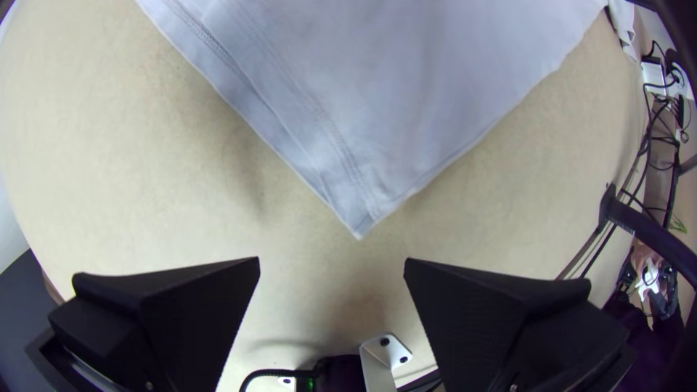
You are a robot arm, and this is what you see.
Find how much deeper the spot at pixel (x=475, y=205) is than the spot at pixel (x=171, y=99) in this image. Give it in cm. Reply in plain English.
The gap is 3.6cm.
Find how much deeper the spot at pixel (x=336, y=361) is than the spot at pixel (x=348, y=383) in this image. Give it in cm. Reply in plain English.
The gap is 2.5cm.
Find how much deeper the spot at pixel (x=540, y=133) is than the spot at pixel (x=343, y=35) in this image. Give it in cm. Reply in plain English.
The gap is 2.4cm.
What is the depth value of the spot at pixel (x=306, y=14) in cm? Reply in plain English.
Close to 9.9cm.
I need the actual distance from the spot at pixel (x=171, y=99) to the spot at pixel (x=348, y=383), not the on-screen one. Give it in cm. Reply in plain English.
It comes to 21.6cm.
